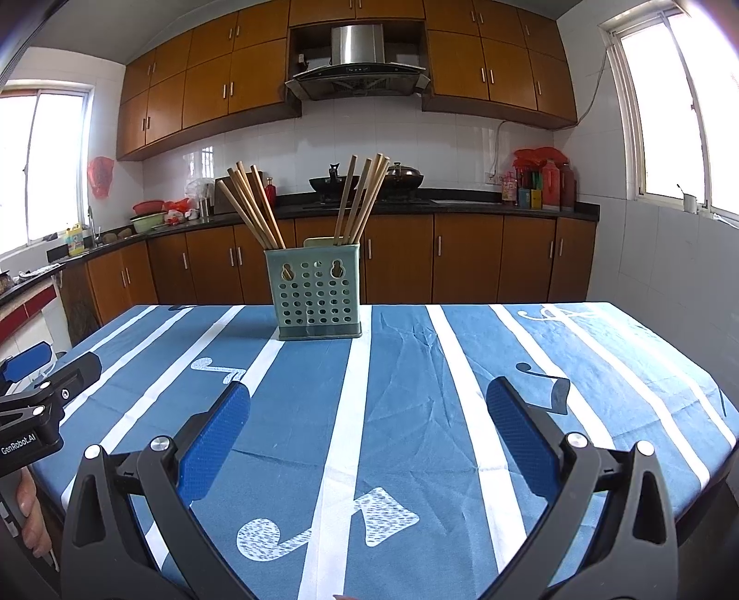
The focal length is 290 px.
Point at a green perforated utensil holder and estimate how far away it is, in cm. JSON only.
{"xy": [314, 280], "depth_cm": 39.2}
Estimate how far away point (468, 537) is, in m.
0.142
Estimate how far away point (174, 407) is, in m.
0.264
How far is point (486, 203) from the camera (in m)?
1.735
